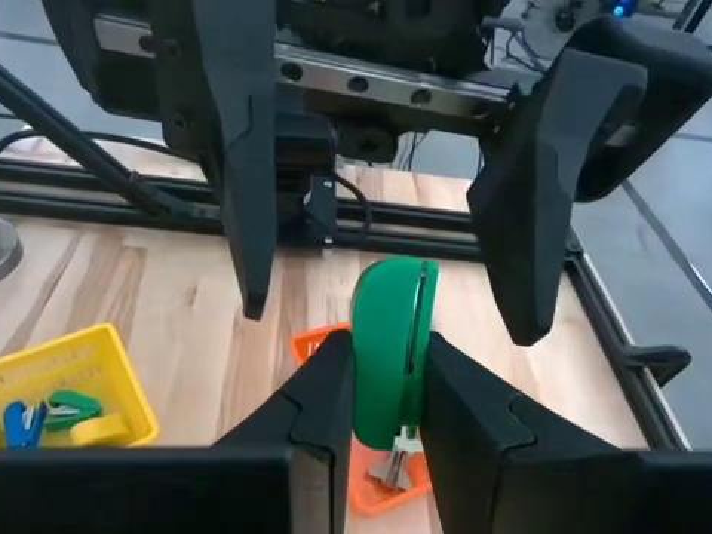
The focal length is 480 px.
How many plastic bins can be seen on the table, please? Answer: Two bins.
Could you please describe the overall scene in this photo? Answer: A black robot gripper holds a green object with a rounded side above a light wooden tabletop. A yellow bin with small colourful items sits at the left, and an orange bin with a metal item is below the gripper. Other black robotic parts and a dark metal frame are visible at the top and along the edge of the table.
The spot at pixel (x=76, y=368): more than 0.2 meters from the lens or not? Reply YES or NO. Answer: YES
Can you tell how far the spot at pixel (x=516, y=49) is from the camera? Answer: 3.556 meters
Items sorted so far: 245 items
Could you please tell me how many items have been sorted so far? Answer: So far, 245 items have been sorted.
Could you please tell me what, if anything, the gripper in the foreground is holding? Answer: It is holding a green object with a rounded side.
